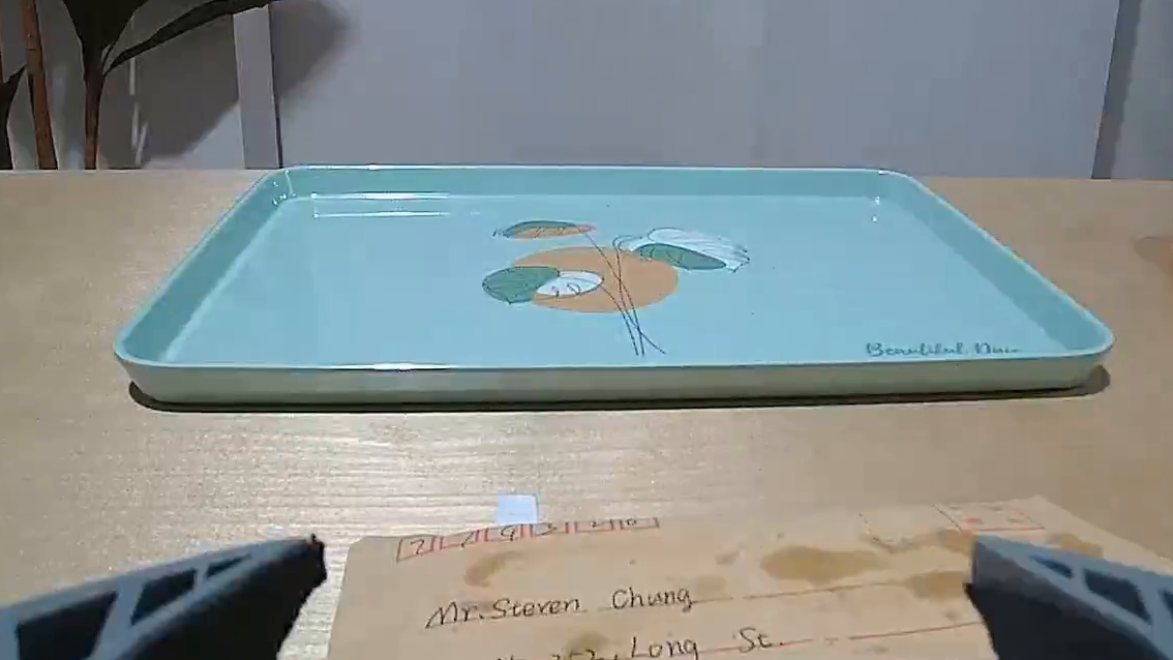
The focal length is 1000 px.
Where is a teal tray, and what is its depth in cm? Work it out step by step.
Pixel: (354, 280)
Endpoints: (162, 285), (1052, 285)
Size in pixels = 1052 - 162 = 890 px
Physical size ~ 34.4 cm
Distance from the camera = focal length * physical size / size in pixels = 1000 * 34.4 / 890 = 38.7 cm
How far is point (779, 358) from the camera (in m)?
0.35
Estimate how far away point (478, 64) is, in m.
1.60
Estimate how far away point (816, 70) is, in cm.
149.4
